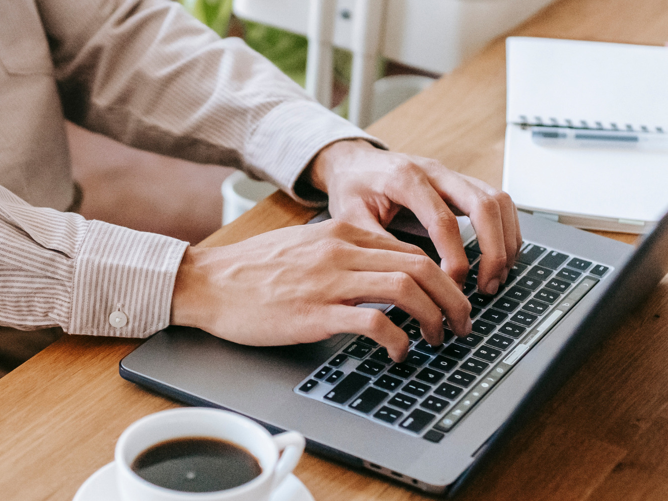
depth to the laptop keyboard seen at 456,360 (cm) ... 94.0
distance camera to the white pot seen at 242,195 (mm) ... 1546
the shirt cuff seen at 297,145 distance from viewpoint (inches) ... 45.7
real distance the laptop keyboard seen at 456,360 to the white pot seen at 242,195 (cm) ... 63.3
